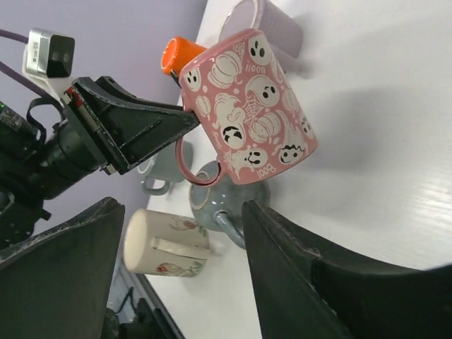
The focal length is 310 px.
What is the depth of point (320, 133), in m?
0.359
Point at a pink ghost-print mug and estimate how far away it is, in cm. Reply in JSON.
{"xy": [238, 94], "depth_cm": 24.4}
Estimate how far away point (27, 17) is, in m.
0.655
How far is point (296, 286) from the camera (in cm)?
8.0
